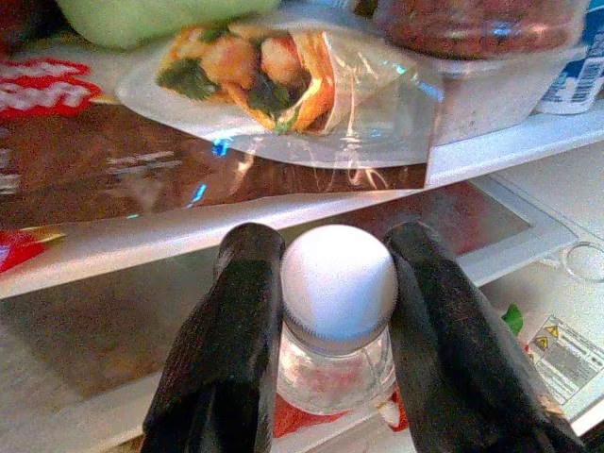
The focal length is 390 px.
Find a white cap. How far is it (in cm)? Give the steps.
Position in the image: (338, 273)
Opposite edges: (334, 225), (346, 353)
Size in the image = sqrt((346 - 334)**2 + (353 - 225)**2) = 129 px
Real size ~ 2.9 cm
Depth = focal length * real size / size in the image = 390 * 2.9 / 129 = 8.8 cm
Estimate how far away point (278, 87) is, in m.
0.129
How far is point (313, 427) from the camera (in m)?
0.423
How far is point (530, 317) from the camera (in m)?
0.473
